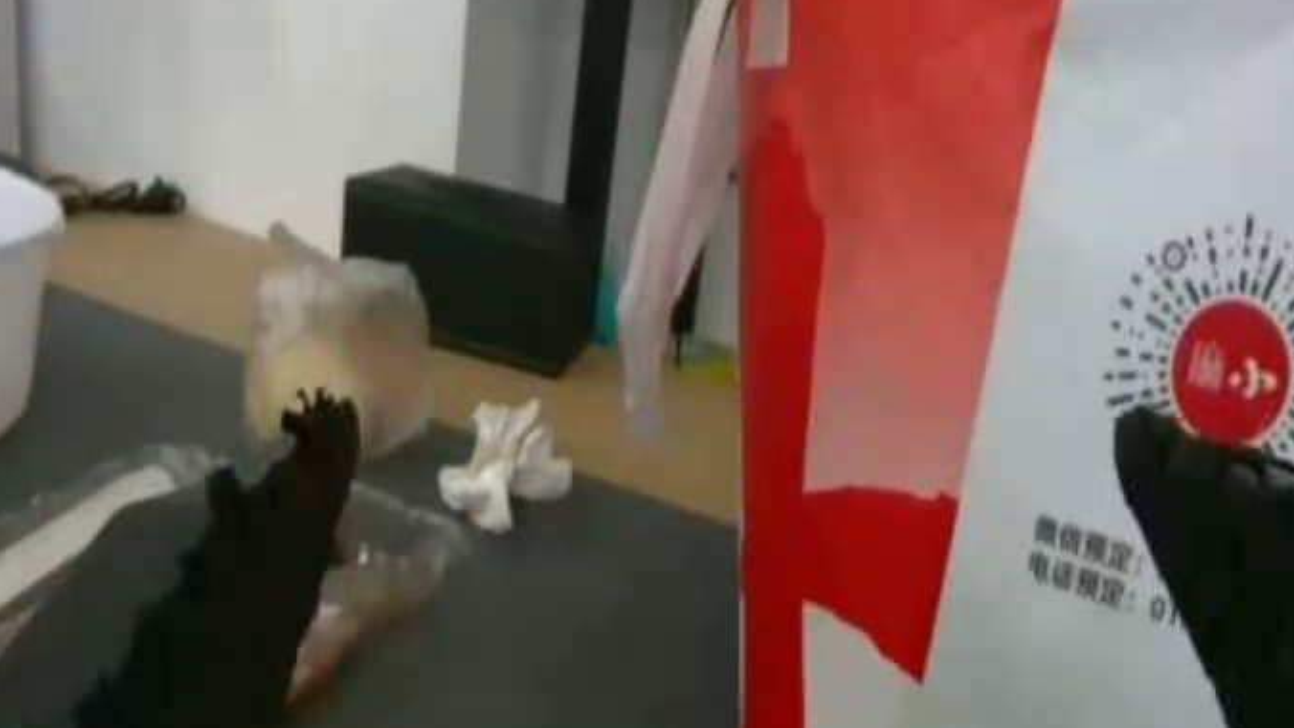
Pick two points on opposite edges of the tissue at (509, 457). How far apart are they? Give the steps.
True size ≈ 7.6 cm
Opposite edges: (442, 502), (546, 434)
Size in the image = √((546 - 442)² + (502 - 434)²) = 124 px
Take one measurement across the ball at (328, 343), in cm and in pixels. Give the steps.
True size ≈ 10.2 cm
Opposite edges: (251, 337), (429, 351)
Size in the image = √((429 - 251)² + (351 - 337)²) = 179 px
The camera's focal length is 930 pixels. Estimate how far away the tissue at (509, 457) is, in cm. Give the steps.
Depth = focal length × true size / size in the image = 930 × 7.6 / 124 = 57.0 cm
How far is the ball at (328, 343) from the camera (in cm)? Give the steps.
Depth = focal length × true size / size in the image = 930 × 10.2 / 179 = 53.0 cm
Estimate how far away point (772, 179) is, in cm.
24.9
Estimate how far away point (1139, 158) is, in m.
0.18
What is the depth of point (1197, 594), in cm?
10.5
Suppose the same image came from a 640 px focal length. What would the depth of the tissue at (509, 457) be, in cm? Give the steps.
Depth = focal length × true size / size in the image = 640 × 7.6 / 124 = 39.2 cm
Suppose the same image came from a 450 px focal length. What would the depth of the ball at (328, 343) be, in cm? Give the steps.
Depth = focal length × true size / size in the image = 450 × 10.2 / 179 = 25.6 cm
